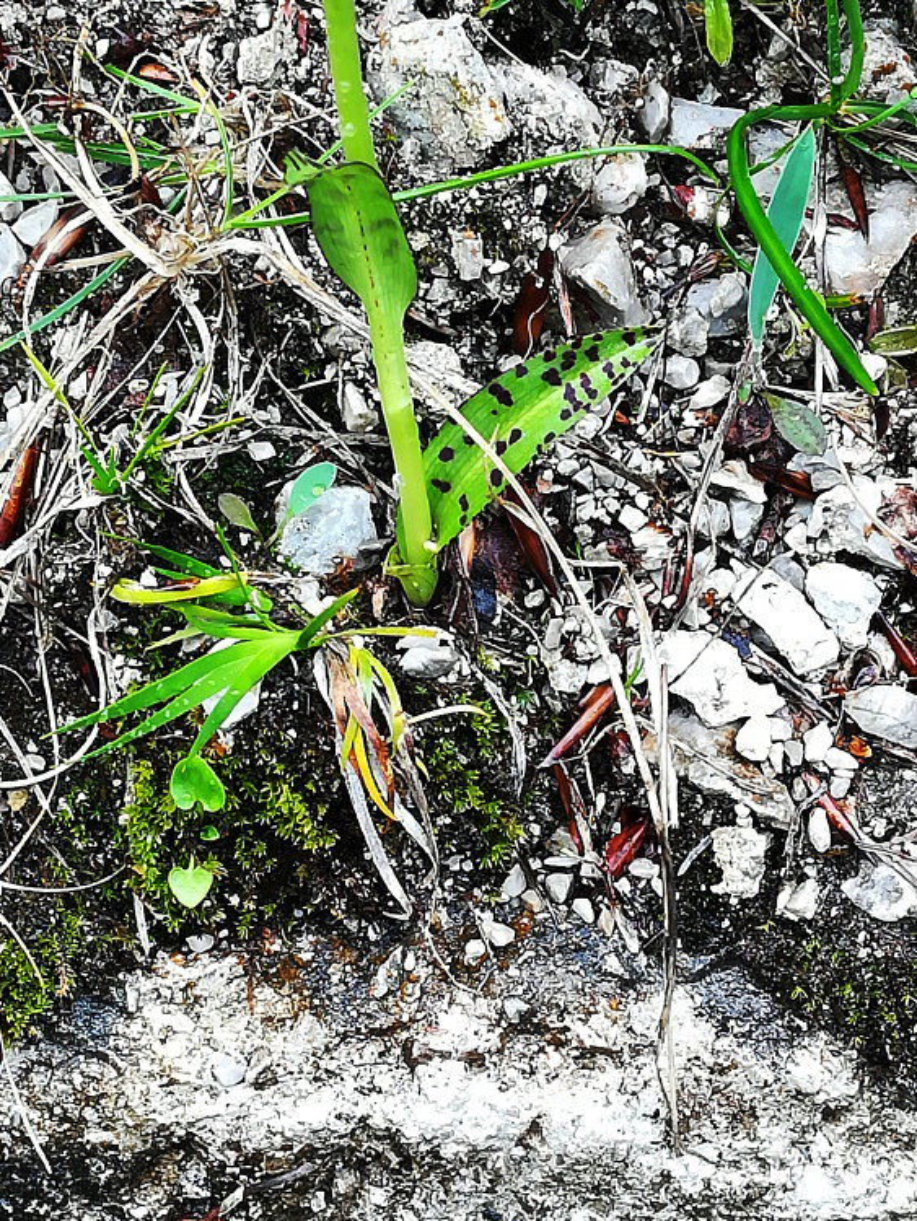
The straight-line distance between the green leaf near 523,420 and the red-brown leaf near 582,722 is 63mm.
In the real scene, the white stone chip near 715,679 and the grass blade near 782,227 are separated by 90mm, point to point.
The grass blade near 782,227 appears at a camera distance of 328mm.
